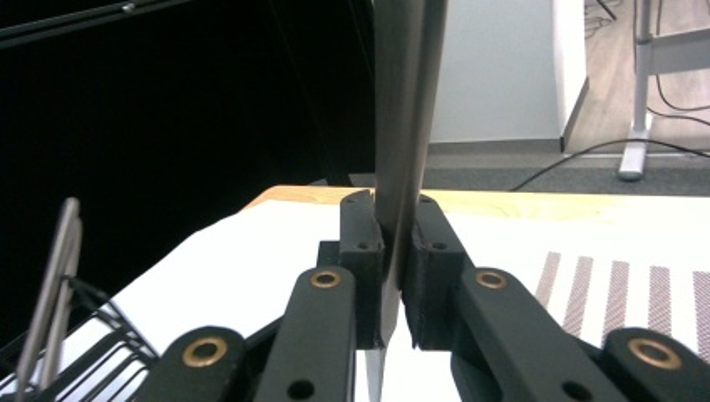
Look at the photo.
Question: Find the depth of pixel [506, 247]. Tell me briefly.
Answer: 33.3cm from the camera.

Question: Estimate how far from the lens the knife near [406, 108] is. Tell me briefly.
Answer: 6.9cm or so.

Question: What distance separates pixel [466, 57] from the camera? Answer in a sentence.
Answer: I'd estimate 164.1cm.

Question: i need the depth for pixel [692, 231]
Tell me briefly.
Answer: 30.2cm from the camera.

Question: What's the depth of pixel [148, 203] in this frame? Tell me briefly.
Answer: Estimated at 107.8cm.

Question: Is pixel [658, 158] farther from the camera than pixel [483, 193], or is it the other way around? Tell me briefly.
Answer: Looks like pixel [658, 158].

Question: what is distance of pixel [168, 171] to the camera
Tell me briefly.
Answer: Roughly 113.2cm from the viewpoint.

